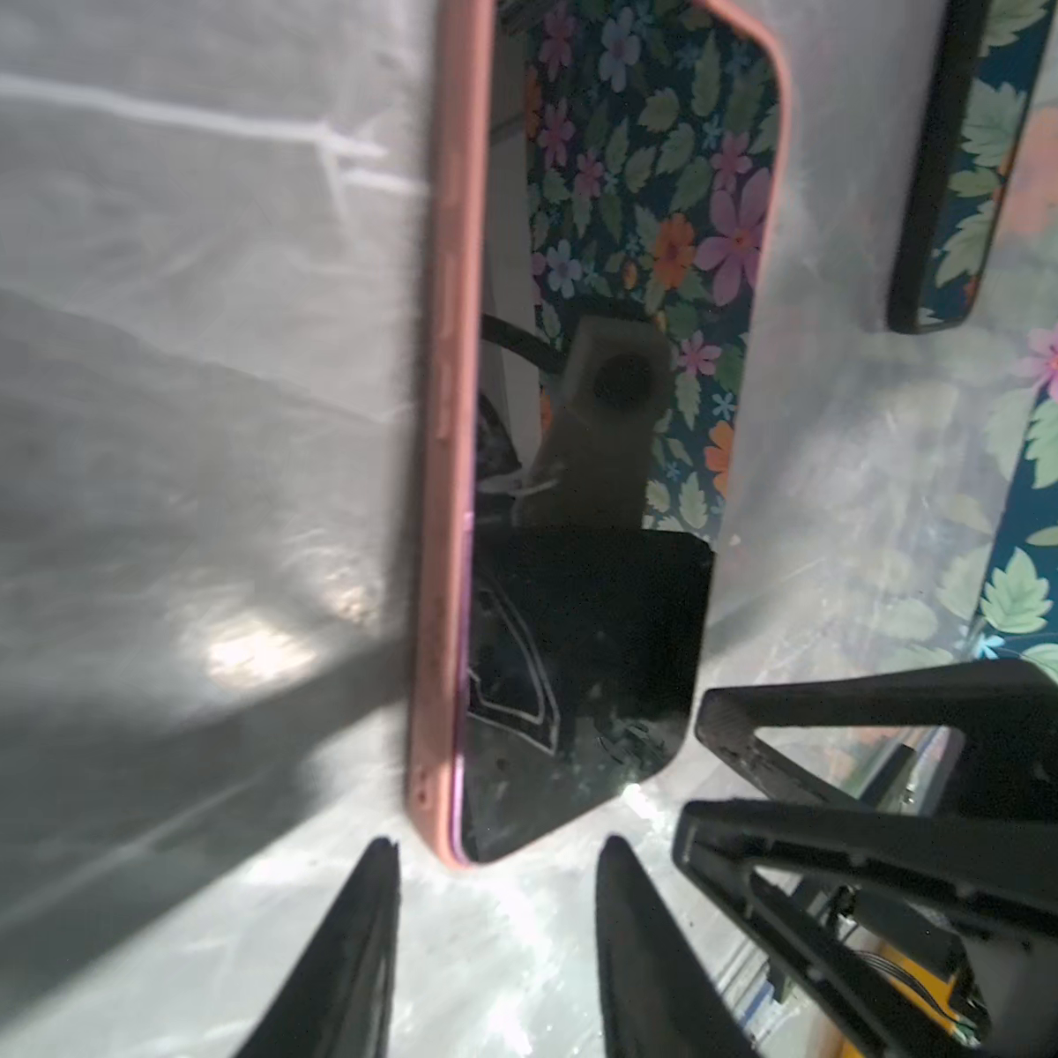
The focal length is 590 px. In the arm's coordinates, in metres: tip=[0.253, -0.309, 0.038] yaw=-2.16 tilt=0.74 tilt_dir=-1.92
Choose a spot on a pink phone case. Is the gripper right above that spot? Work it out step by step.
Pink phone case: at (439, 685)
Spot straight below the gripper: (496, 876)
Error right in the image ≈ 0.004 m
Error up in the image ≈ 0.023 m
Image right, in the arm's axes = (cos(yaw), sin(yaw)) = (cos(-2.16), sin(-2.16)) = (-0.556, -0.831)
Image up, in the arm's axes = (-sin(yaw), cos(yaw)) = (0.831, -0.556)
Move = error right × image right + error up × image up = 0.004 × (-0.556, -0.831) + 0.023 × (0.831, -0.556) = (0.017, -0.016) m
Target = tip + move = (0.253, -0.309) + (0.017, -0.016) = (0.270, -0.325) m
Distance to move = √(0.017² + (-0.016)²) = 0.023 m
Lined up (within 0.02 m)? 0.023 ≥ 0.02, so no
